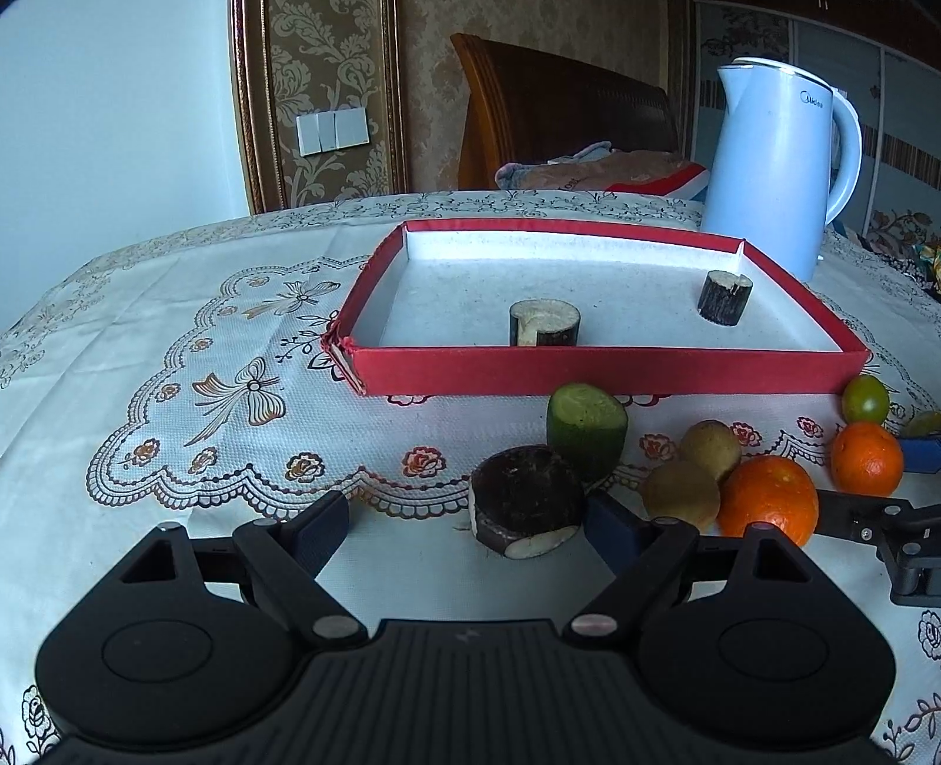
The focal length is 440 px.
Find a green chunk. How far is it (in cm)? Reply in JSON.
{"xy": [586, 423], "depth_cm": 16.2}
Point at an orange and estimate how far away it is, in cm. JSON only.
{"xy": [769, 487], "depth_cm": 12.7}
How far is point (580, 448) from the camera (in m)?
0.164
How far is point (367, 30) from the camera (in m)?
0.714
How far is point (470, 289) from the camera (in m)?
0.309
